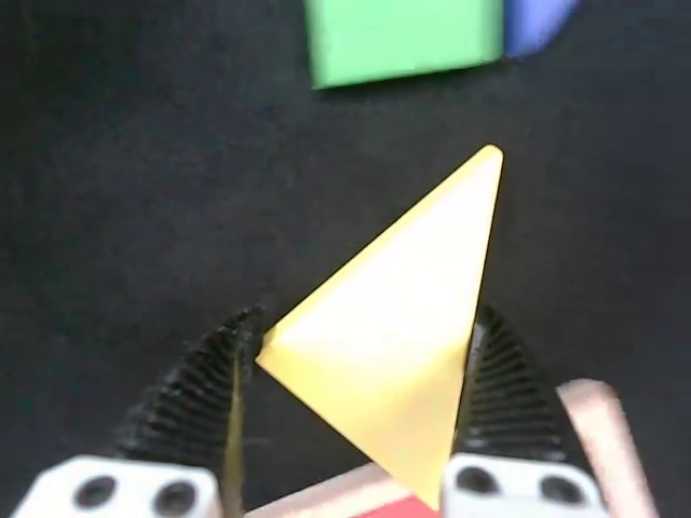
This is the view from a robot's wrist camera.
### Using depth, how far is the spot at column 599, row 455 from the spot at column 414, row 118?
The real-world distance between the spot at column 599, row 455 and the spot at column 414, row 118 is approximately 12.1 cm.

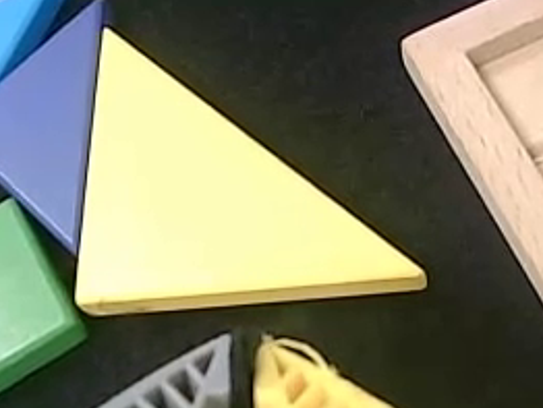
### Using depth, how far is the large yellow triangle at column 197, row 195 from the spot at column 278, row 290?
The real-world distance between the large yellow triangle at column 197, row 195 and the spot at column 278, row 290 is approximately 2.6 cm.

